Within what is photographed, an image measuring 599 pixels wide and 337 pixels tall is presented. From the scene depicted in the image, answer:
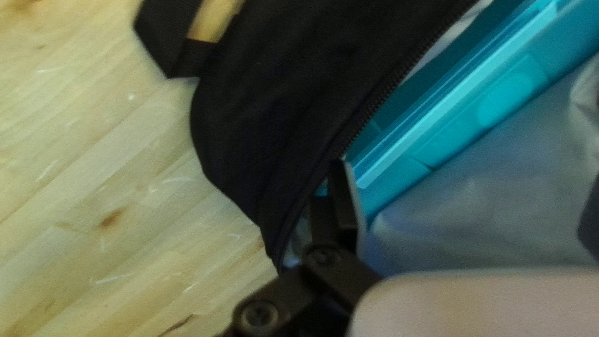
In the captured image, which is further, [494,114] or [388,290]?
[494,114]

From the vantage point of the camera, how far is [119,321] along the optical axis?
17.20 inches

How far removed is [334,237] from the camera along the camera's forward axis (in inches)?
4.41

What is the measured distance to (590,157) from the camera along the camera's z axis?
0.781 feet

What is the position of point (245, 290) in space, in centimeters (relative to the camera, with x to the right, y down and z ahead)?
(-6.8, 15.3, 53.6)

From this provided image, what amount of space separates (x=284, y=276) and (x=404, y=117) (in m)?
0.14

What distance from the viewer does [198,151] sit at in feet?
0.89

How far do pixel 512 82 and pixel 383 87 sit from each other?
0.334ft

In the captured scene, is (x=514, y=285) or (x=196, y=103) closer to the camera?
(x=514, y=285)

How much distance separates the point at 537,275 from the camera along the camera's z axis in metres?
0.08

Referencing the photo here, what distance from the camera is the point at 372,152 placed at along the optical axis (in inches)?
9.05

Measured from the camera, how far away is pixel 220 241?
41.9cm

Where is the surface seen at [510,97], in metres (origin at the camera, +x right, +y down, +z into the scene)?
(0.124, -0.042, 0.251)

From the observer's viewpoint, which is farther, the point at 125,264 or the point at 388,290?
the point at 125,264

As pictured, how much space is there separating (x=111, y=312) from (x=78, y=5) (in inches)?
12.51

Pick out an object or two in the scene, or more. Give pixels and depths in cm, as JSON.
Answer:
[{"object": "lunch box", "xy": [475, 98], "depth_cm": 23.6}]

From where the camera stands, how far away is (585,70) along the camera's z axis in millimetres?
255

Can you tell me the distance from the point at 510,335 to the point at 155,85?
22.9cm
